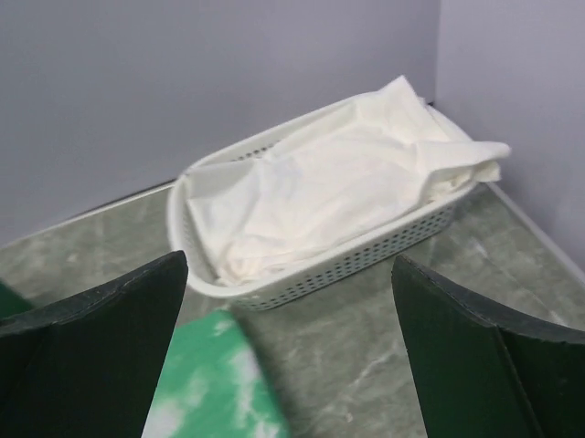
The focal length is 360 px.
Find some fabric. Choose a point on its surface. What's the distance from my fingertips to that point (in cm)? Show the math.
Where the fingertips would meet: pixel (286, 261), depth ~ 14.9 cm
Fabric: pixel (377, 159), depth ~ 43.1 cm
Ahead = object depth - fingertip depth = 43.1 - 14.9 = 28.2 cm
Right of the fingertips ~ 9.8 cm
Down from the fingertips ~ -8.8 cm
Straight-line distance = sqrt(ahead**2 + right**2 + down**2) = sqrt(28.2**2 + 9.8**2 + (-8.8)**2) = 31.1 cm
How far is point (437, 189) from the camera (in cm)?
36.8
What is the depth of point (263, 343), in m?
0.40
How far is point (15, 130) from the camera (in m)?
0.50
